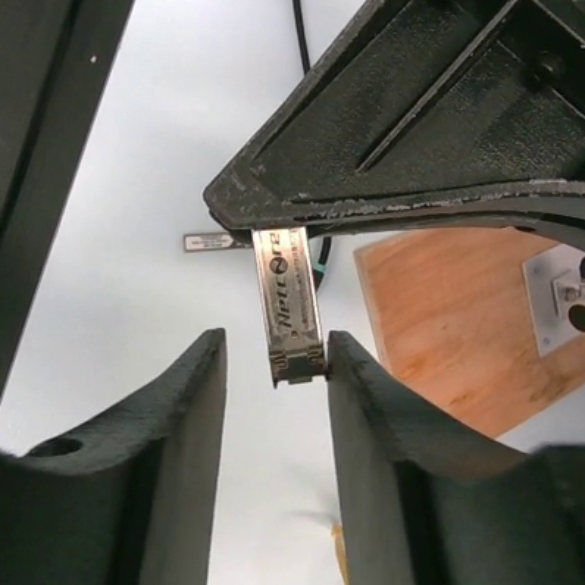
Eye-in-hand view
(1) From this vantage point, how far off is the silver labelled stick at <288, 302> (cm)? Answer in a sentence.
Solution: Along the camera's viewing axis, the silver labelled stick at <288, 302> is 14.7 cm out.
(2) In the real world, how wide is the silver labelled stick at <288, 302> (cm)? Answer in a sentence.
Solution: In reality, the silver labelled stick at <288, 302> is 1.4 cm wide.
